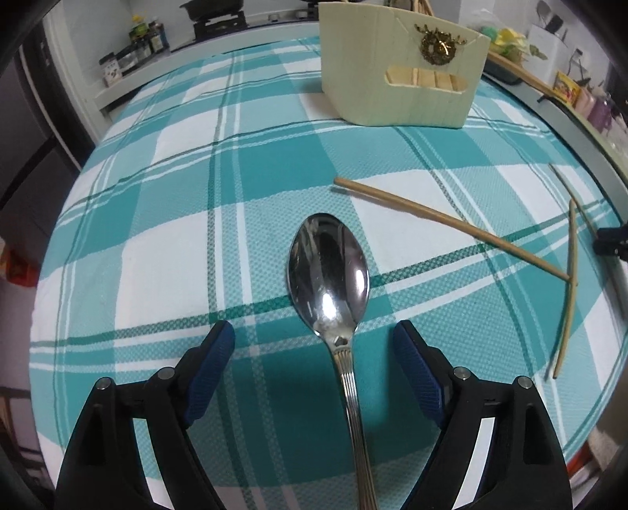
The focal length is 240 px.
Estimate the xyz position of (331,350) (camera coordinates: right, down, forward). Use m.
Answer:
(0.009, 0.044, 0.110)

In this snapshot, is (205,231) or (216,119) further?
(216,119)

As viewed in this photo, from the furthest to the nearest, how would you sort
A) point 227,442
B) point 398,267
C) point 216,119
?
point 216,119 > point 398,267 > point 227,442

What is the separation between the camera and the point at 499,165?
0.180 metres

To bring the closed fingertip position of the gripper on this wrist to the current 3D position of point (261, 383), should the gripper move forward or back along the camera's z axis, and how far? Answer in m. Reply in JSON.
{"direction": "back", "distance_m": 0.025}

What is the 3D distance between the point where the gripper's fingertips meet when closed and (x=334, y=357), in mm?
27

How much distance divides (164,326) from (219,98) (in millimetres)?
304

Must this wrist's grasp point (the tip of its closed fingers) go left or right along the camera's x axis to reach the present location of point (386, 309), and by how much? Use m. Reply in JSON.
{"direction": "right", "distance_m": 0.039}

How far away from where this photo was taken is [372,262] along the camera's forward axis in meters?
0.135

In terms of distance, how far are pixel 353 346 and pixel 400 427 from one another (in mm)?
49

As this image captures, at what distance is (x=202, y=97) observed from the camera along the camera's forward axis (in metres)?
0.276

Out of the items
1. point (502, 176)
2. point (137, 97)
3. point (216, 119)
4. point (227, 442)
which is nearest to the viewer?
point (227, 442)

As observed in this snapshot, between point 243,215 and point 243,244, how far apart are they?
0.024 meters

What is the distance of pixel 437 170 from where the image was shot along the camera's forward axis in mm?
172

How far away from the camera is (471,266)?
5.08 inches

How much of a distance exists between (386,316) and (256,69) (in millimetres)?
439

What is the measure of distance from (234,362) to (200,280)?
5.3cm

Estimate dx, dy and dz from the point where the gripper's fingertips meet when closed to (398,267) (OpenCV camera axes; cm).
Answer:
(4.9, -3.0, 0.2)

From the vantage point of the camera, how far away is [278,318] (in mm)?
121

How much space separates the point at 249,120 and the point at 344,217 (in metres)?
0.165

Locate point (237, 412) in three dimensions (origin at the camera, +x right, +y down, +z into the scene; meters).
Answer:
(-0.037, 0.075, 0.098)

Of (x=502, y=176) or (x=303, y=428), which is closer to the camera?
(x=303, y=428)

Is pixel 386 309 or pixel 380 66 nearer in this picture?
pixel 386 309

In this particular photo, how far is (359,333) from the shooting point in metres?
0.116

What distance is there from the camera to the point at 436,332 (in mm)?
112

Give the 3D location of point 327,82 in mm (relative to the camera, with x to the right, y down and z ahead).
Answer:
(17, -199, 219)

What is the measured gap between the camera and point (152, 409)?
0.169ft
